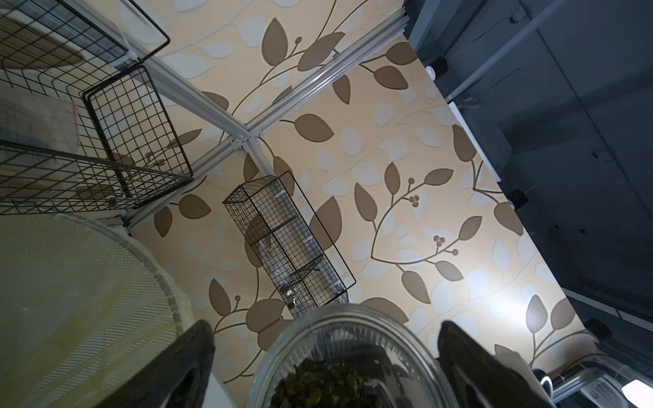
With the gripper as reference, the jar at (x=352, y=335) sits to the right.
